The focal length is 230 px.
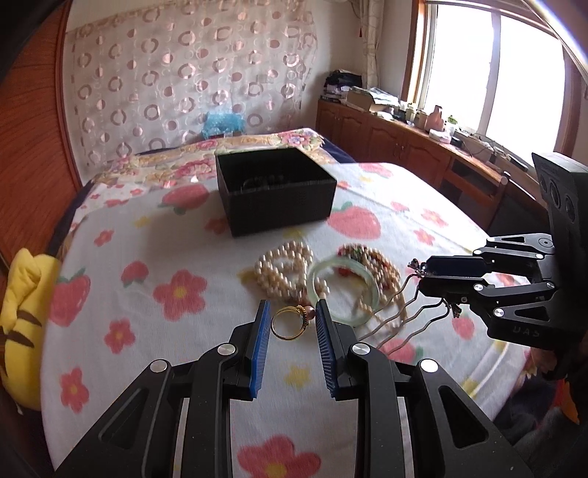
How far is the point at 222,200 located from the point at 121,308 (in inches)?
7.65

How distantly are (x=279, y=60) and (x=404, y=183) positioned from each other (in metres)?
1.932

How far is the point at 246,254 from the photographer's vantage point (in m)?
0.233

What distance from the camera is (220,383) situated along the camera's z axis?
6.1 cm

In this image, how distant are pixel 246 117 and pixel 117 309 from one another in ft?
6.896

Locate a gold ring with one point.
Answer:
[290,323]

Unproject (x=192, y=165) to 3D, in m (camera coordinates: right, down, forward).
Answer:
(-0.521, -0.439, 1.029)

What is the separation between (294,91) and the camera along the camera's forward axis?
176.3cm

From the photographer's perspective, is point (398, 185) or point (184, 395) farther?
point (398, 185)

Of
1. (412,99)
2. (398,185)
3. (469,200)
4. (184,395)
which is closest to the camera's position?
(184,395)

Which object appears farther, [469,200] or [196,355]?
[469,200]

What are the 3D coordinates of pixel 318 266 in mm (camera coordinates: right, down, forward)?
(23, 15, 211)

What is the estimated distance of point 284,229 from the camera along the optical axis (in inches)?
10.54

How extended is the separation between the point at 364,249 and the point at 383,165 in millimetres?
333

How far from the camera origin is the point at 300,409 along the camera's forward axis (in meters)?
0.129

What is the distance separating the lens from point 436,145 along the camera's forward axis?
3.510ft

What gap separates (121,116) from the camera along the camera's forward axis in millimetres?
1231

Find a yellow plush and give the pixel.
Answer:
(18,324)

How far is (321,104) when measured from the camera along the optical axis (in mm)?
1930

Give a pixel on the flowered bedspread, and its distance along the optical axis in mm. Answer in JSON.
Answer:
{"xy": [121, 294], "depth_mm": 177}
